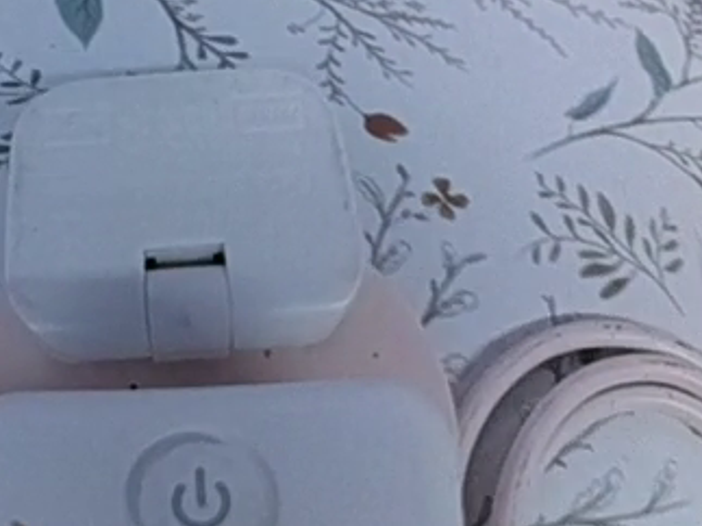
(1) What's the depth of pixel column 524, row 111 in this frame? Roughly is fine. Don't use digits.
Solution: twenty-two centimetres
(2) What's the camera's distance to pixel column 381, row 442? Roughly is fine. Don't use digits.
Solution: eight centimetres
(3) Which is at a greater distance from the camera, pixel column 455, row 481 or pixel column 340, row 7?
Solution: pixel column 340, row 7
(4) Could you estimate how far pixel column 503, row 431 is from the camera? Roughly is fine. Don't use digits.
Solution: seventeen centimetres
